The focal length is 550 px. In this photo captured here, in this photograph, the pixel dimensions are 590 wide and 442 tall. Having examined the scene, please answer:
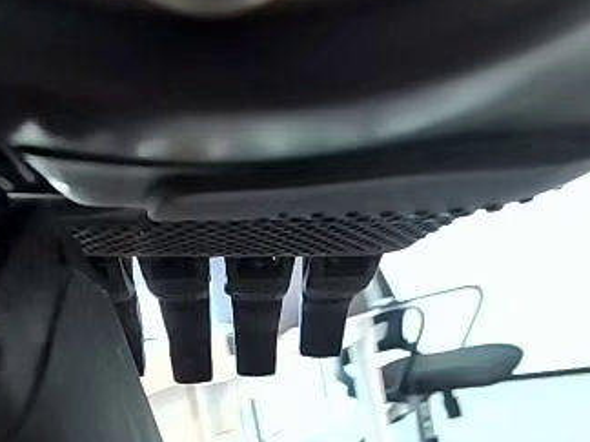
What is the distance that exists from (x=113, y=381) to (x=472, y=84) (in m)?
0.05

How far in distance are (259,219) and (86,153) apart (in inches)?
1.11

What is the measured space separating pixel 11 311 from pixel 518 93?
0.06 metres

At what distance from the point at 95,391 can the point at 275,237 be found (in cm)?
3.9

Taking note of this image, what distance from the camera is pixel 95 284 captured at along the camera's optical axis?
65 mm

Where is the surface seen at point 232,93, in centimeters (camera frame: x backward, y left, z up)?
(-5.3, 0.6, 1.2)

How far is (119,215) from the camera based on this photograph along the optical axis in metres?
0.07

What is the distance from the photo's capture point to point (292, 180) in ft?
0.21

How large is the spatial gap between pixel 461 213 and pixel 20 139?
54 millimetres

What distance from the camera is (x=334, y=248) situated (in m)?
0.09

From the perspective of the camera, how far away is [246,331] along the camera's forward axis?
0.14 m

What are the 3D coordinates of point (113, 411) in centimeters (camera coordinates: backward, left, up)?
(-6.0, 2.1, -2.2)

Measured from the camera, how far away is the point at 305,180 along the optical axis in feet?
0.21

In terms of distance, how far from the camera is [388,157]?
0.07m

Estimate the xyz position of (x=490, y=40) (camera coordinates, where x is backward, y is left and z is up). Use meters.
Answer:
(-0.055, -0.017, 0.016)

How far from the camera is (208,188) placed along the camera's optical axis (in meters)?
0.06

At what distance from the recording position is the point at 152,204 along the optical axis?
0.07 metres
